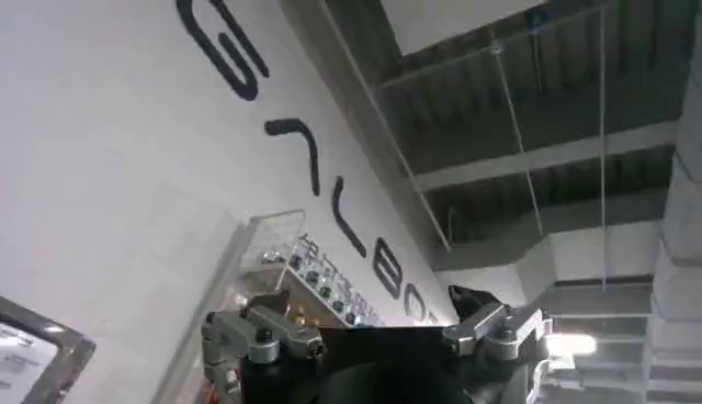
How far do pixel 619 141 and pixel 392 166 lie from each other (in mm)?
1552

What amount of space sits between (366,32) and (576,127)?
1.664 metres

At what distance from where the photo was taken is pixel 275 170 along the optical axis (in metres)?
1.773

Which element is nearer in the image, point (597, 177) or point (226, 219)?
point (226, 219)

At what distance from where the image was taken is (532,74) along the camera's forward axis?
2.567 m

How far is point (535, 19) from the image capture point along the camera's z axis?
2.303 meters

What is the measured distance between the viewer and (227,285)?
4.592ft

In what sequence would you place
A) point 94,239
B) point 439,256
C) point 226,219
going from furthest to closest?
1. point 439,256
2. point 226,219
3. point 94,239

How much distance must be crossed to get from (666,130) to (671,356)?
2069mm

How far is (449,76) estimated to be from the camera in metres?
2.740

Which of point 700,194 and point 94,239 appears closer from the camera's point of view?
point 94,239

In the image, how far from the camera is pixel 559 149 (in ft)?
8.248

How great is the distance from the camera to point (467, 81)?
2.730 meters

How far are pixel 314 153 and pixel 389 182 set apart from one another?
95.9 cm

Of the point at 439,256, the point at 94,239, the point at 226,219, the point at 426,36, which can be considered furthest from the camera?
the point at 439,256

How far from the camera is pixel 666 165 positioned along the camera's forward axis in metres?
2.665

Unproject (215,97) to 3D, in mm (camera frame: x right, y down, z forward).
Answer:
(-542, -449, 1531)

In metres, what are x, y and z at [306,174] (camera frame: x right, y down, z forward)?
(-0.192, -0.152, 1.981)

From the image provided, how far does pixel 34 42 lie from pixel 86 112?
0.702ft

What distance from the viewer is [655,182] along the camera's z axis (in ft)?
9.215

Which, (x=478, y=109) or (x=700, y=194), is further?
(x=478, y=109)

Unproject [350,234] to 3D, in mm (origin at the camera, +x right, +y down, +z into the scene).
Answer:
(58, 205, 2234)

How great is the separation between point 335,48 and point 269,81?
849 millimetres
